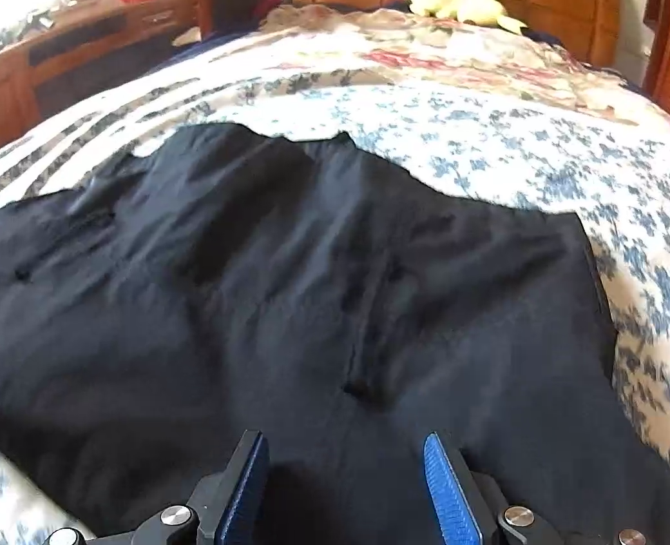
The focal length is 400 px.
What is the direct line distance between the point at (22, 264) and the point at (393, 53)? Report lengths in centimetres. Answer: 100.9 cm
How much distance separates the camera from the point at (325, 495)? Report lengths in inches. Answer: 4.2 in
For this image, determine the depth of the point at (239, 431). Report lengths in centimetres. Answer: 12.6 cm
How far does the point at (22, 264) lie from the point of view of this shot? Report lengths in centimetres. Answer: 19.3 cm
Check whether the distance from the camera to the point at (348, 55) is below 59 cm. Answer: no
